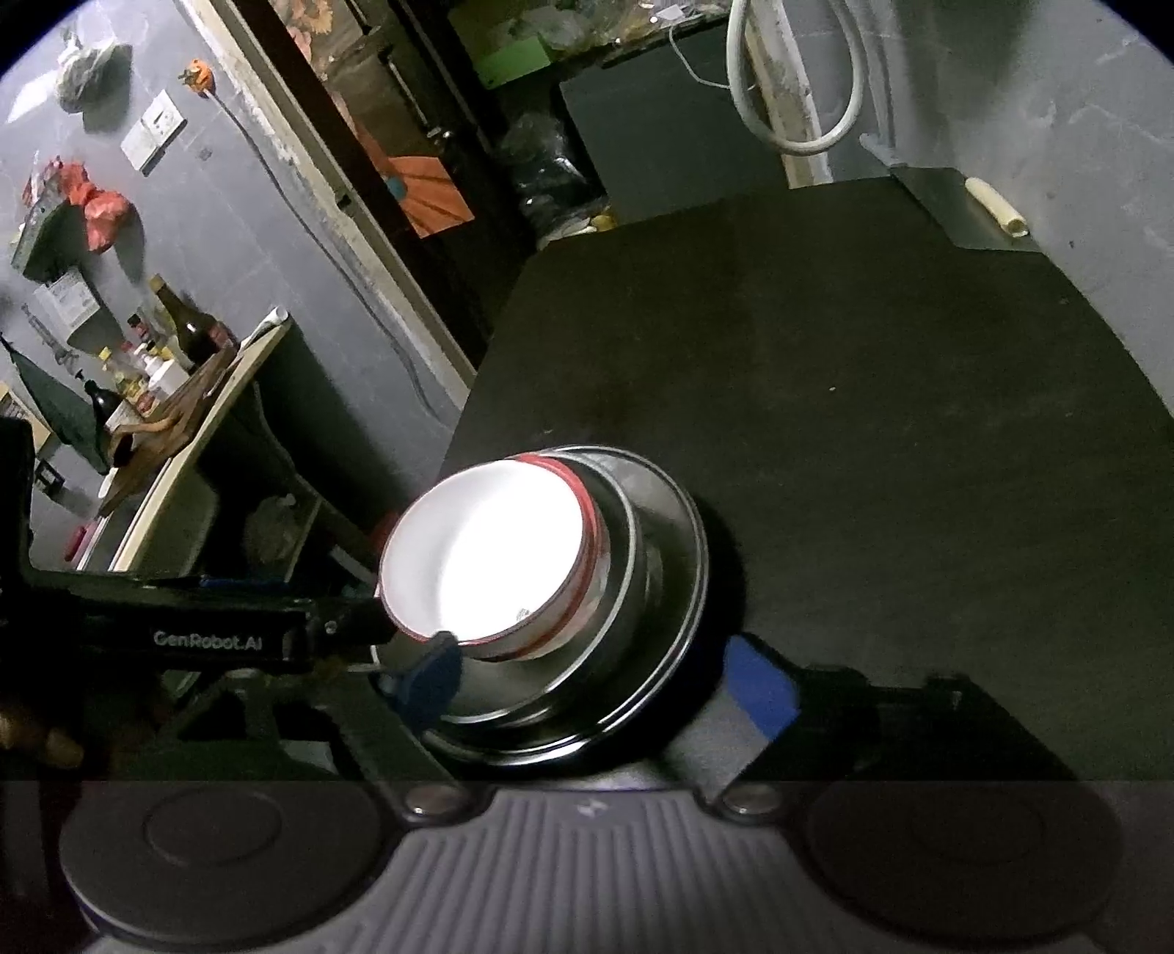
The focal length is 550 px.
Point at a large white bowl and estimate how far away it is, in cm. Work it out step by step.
Location: (483, 561)
Edges: (386, 609), (583, 511)
Apparent span = √((583 − 386)² + (609 − 511)²) = 220 px
Real span ≈ 8.4 cm
Depth = focal length × real span / apparent span = 550 × 8.4 / 220 = 21.0 cm
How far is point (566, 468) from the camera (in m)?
0.218
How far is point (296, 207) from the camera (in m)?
0.713
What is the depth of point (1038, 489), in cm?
19.6
